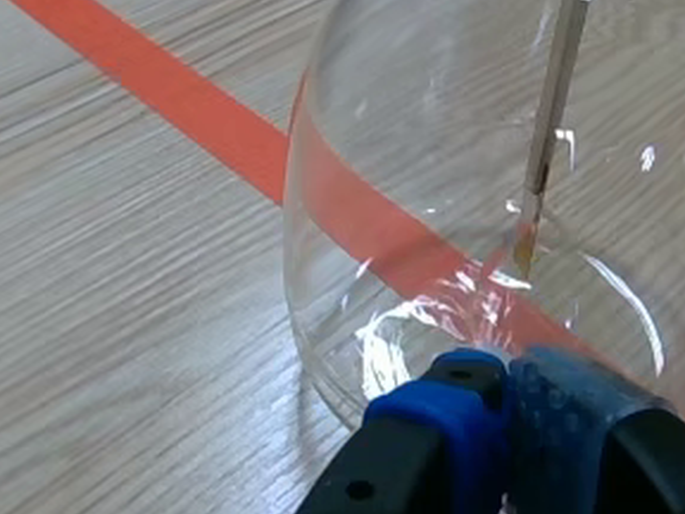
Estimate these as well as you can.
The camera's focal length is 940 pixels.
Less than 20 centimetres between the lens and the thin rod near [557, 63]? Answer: Yes.
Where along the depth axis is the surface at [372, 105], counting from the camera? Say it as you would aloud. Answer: Fourteen centimetres.
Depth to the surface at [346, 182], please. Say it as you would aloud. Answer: Fifteen centimetres.
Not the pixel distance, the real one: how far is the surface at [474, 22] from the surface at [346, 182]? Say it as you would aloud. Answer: Three centimetres.
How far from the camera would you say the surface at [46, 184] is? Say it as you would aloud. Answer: Twenty-five centimetres.
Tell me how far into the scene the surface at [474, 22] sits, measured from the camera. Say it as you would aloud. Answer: Fourteen centimetres.
